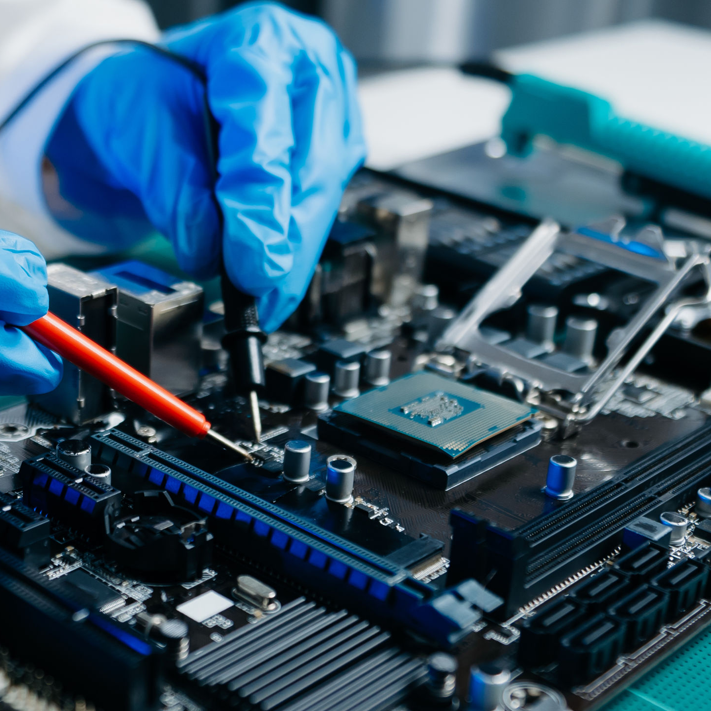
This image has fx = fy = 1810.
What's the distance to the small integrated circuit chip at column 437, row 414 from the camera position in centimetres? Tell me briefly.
Approximately 46.7 cm.
